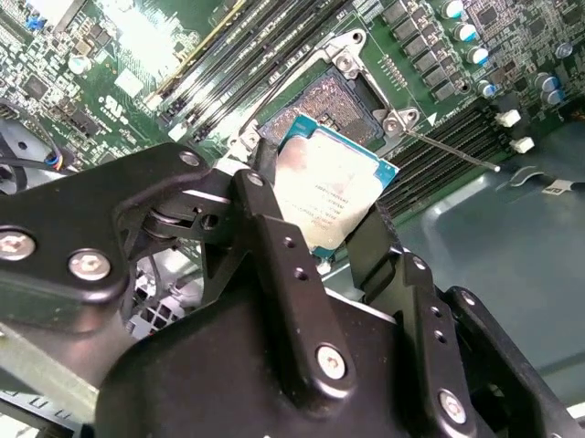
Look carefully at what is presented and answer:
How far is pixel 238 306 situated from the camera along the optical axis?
75 mm

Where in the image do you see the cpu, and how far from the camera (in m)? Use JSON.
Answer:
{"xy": [334, 192], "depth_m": 0.148}

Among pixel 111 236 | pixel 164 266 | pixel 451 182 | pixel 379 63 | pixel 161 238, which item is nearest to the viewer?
pixel 111 236

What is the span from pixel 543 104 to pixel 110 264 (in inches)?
9.63

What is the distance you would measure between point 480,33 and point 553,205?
0.100 meters

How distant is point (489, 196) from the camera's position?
0.226 m

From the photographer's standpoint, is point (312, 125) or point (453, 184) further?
point (453, 184)

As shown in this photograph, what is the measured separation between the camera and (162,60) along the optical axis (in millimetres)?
205

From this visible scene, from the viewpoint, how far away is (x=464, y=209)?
233 millimetres

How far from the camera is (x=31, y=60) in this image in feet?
0.679

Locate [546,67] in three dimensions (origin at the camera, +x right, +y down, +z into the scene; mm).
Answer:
(143, -84, 200)

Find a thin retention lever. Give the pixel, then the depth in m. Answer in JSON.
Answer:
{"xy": [448, 147], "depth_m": 0.224}

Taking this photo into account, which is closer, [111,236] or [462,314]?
[111,236]

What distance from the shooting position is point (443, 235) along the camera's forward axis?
22.9 centimetres

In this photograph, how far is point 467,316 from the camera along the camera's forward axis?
110 millimetres

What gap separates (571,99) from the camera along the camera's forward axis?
0.209 metres

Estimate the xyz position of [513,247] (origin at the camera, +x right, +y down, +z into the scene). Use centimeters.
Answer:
(11.7, 1.7, 18.9)

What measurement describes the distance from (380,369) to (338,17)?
17.8cm

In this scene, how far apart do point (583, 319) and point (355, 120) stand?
0.147 metres

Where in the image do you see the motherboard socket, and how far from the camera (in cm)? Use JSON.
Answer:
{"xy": [334, 101], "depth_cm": 21.2}
